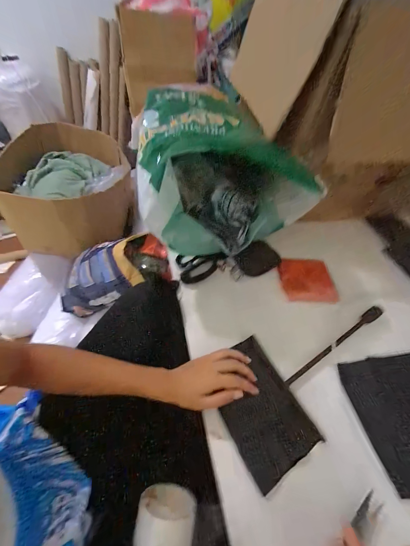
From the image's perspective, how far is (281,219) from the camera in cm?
46.8

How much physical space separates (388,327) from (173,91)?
696mm

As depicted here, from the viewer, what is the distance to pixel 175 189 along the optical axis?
16.99 inches

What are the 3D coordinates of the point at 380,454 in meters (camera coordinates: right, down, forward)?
(0.271, 0.282, 0.343)

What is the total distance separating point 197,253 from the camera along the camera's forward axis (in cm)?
51.0

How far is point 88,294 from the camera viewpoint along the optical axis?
0.999 m

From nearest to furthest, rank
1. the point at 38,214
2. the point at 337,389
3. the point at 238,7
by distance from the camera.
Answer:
the point at 337,389 < the point at 238,7 < the point at 38,214

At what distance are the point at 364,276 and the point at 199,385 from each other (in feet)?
1.733

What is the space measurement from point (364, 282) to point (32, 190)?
148.7 cm

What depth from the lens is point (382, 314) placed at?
48.3cm

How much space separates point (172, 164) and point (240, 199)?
171 millimetres

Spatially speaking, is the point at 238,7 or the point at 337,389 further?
the point at 238,7

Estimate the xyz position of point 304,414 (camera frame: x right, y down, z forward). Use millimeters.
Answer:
(164, 235, 367)

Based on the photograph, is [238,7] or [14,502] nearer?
[14,502]

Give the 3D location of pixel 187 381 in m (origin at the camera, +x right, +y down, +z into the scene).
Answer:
(-0.026, 0.163, 0.332)

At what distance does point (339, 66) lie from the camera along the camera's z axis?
371 millimetres

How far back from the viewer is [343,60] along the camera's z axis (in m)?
0.362

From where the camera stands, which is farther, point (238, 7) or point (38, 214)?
point (38, 214)

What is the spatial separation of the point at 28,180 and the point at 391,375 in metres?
1.580

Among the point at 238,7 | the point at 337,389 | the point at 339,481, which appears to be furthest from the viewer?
the point at 238,7

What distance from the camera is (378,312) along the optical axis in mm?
485

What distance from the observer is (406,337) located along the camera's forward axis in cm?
45.6

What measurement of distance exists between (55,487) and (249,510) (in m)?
0.263
